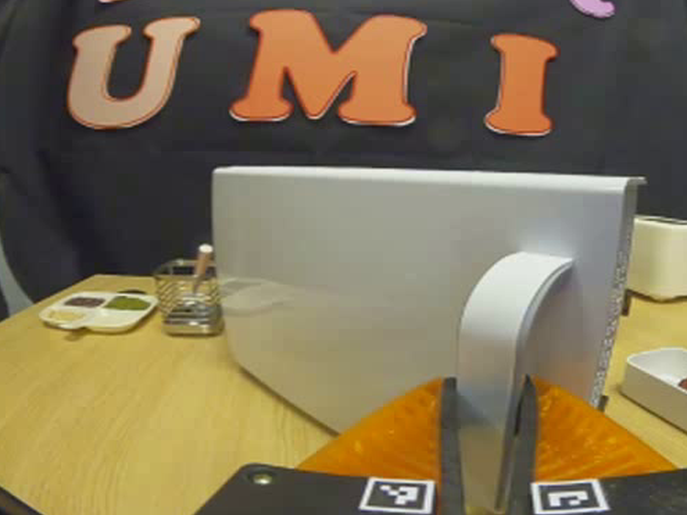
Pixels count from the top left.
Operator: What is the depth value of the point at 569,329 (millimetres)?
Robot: About 134 mm from the camera.
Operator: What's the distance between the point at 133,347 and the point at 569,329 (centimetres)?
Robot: I'd say 52.4 cm.
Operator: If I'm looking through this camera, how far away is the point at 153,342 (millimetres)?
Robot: I'd say 534 mm.
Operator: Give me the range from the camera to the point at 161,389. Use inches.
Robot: I'd say 16.3 in.
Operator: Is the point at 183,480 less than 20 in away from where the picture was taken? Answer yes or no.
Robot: Yes
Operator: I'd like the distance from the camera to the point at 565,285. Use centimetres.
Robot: Estimated at 13.1 cm.
